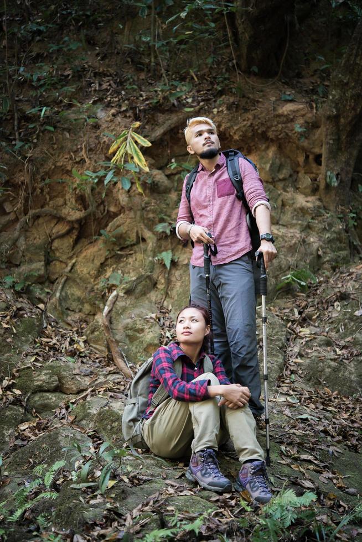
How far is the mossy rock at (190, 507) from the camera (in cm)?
303.7
